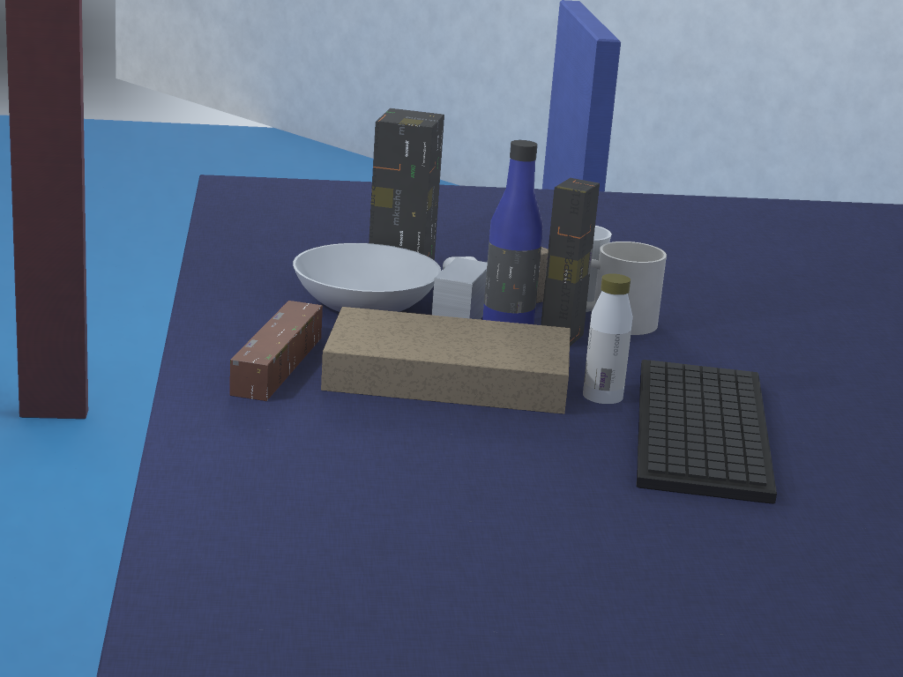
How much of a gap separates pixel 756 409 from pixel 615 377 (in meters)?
0.150

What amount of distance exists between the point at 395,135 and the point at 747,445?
2.037 feet

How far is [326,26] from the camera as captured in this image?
592.3 cm

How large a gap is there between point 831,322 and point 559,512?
2.208 feet

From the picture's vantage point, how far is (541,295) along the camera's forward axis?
1.928 metres

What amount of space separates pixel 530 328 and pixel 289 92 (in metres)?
4.589

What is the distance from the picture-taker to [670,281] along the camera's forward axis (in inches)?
80.46

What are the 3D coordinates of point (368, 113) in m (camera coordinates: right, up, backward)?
(-0.315, 0.852, -5.880)

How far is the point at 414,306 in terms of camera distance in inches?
74.32

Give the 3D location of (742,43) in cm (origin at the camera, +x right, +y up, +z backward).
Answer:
(88.5, 89.8, -473.7)

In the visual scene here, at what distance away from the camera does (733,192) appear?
4.879 meters

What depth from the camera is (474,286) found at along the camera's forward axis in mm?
1808

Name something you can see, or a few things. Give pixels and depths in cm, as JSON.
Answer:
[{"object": "keyboard", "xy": [704, 433], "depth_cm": 156.3}]

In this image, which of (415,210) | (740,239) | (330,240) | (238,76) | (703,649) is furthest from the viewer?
(238,76)

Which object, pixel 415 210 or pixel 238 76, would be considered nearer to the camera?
pixel 415 210

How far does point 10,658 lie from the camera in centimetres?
266.6

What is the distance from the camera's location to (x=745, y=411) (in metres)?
1.615

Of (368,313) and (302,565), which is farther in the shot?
(368,313)
